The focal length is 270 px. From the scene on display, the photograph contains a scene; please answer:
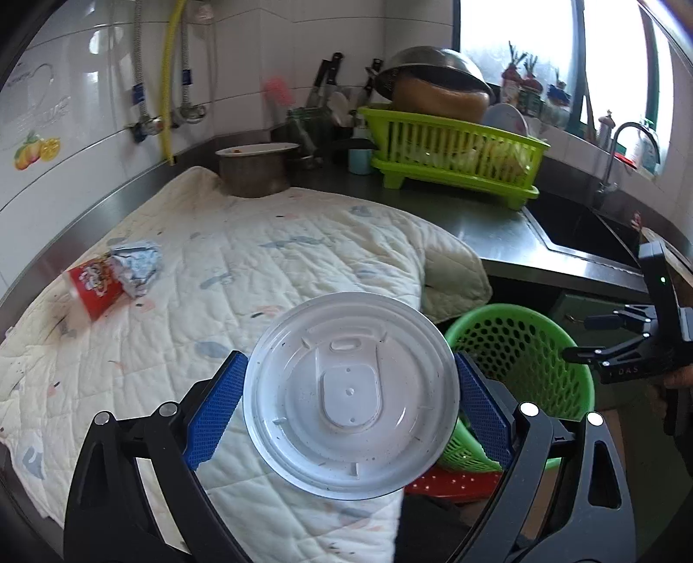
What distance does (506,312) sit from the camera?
1.248 ft

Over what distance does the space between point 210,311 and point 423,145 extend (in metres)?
0.482

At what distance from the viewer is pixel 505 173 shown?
47.5 centimetres

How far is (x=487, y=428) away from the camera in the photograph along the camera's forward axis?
0.235 ft

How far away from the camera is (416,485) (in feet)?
1.163

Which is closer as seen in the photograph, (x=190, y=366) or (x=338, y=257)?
(x=190, y=366)

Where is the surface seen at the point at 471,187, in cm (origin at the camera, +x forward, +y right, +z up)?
(51.6, 26.6, 20.2)

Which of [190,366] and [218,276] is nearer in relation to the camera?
[190,366]

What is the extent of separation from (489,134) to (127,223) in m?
0.725

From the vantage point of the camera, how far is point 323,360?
0.116 m

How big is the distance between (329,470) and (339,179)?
61.3 cm

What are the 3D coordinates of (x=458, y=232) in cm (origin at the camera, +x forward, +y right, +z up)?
(43.0, 18.8, 8.2)

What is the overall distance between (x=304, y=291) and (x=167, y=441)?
0.830 ft

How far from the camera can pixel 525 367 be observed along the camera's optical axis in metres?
0.398

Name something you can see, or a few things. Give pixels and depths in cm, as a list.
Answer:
- steel bowl (433,65): 36.6 cm
- white round lid (351,390): 10.8 cm

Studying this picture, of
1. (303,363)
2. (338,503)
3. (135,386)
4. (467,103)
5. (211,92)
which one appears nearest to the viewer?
(303,363)

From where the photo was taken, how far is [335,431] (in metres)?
0.101

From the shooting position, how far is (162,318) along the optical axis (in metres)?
0.262
